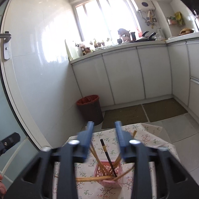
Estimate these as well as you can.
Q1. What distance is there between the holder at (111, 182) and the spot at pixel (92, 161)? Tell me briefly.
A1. Straight line: 20.1 cm.

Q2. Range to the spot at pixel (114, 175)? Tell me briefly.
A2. Roughly 21.2 cm from the viewpoint.

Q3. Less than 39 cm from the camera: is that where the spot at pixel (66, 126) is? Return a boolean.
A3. false

